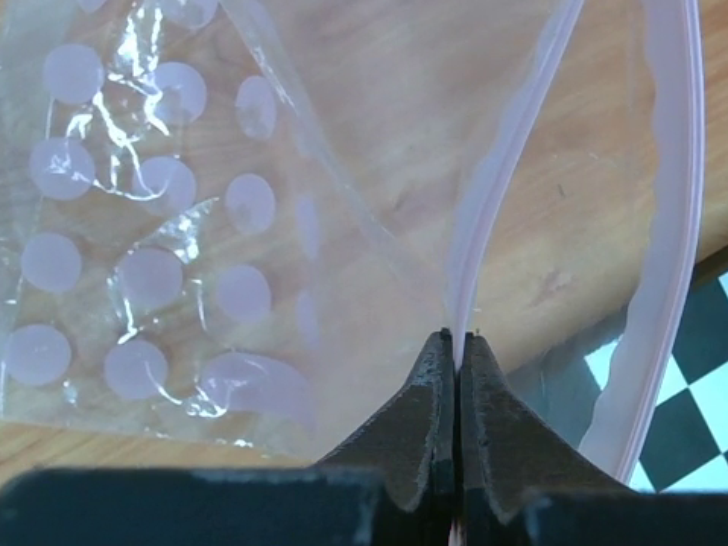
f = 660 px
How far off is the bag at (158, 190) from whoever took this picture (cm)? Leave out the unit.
30.5
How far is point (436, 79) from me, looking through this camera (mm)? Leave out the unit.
309
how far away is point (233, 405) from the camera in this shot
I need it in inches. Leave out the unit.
12.2
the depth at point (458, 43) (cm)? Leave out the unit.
30.9
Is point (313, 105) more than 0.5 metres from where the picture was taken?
no
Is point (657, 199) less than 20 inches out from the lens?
yes
